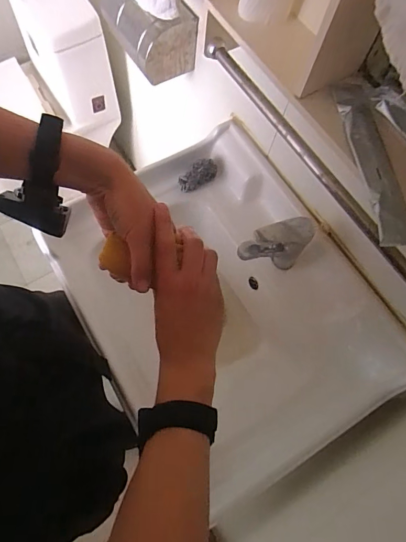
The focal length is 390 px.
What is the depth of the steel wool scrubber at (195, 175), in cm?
81.4
